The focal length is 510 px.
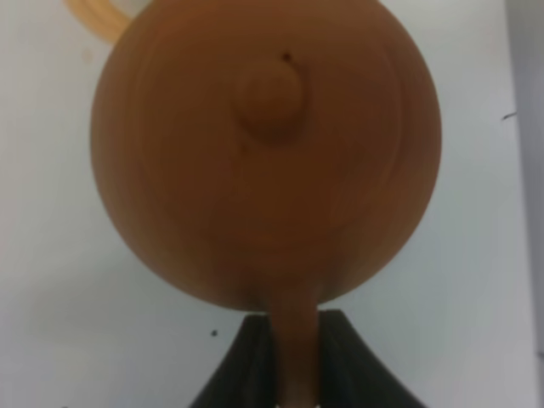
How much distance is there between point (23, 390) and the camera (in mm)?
195

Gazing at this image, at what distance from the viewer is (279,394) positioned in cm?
10.4

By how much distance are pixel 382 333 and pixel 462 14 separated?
0.586 feet

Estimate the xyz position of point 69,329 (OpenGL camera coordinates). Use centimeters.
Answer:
(-7.8, -4.7, -20.1)

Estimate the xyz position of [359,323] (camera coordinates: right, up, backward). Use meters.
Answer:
(0.047, -0.061, -0.271)

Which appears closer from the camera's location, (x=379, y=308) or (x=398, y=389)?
(x=398, y=389)

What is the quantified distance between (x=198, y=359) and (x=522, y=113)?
24.0 centimetres

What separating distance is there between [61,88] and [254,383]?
0.480 ft

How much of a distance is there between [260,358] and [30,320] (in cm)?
13.3

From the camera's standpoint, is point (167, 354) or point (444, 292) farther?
point (444, 292)

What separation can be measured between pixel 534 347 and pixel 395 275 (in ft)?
0.481

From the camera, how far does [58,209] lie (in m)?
0.193

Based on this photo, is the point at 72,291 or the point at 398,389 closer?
the point at 398,389

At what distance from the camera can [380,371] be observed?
89 millimetres

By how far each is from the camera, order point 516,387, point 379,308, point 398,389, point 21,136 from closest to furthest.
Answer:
point 398,389 → point 21,136 → point 379,308 → point 516,387

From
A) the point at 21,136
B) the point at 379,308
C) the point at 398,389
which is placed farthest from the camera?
the point at 379,308

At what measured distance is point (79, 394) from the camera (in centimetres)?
20.6

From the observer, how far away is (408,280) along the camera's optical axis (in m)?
0.284

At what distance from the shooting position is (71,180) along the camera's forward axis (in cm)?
19.4

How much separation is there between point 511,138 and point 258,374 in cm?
27.6

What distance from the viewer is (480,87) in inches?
11.52

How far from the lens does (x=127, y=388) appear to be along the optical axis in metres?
0.215

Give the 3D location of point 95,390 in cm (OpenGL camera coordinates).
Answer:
(-7.0, -7.4, -20.9)
